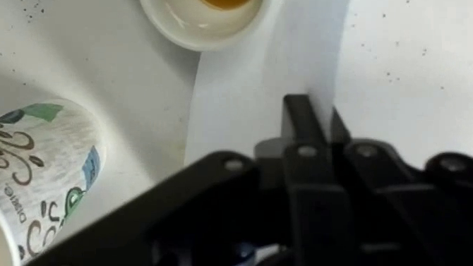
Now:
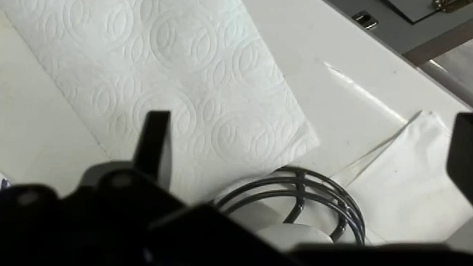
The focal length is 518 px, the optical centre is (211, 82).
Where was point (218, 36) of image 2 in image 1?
out of view
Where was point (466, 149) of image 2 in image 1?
on the gripper
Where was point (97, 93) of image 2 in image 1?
out of view
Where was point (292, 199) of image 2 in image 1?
out of view
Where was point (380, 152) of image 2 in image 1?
out of view
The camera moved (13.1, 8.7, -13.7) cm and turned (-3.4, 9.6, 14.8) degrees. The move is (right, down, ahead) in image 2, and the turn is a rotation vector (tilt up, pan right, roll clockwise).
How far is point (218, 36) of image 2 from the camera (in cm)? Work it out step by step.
In image 1: out of view, so can't triangulate
Depth by eye ≈ 44.3 cm
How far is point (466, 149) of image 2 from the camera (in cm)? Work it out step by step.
In image 1: it moves with the camera, so can't triangulate
Depth by eye ≈ 15.1 cm
